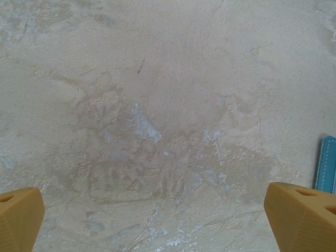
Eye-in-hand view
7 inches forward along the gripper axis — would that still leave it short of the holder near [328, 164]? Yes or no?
no
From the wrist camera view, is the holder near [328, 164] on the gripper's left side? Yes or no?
no
